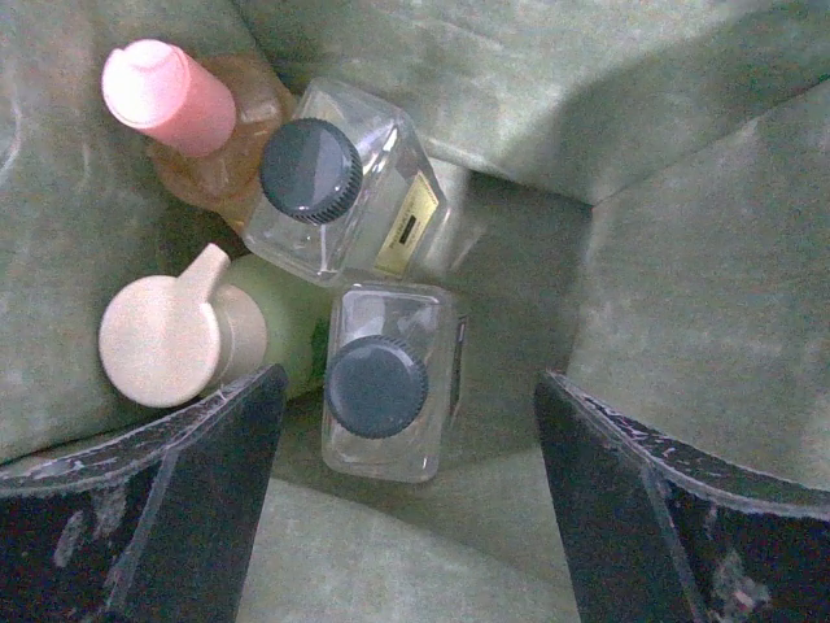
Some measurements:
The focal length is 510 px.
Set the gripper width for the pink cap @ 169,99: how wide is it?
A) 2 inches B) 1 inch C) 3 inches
B
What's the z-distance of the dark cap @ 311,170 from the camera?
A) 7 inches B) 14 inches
A
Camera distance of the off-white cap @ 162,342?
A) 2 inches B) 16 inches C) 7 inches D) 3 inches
C
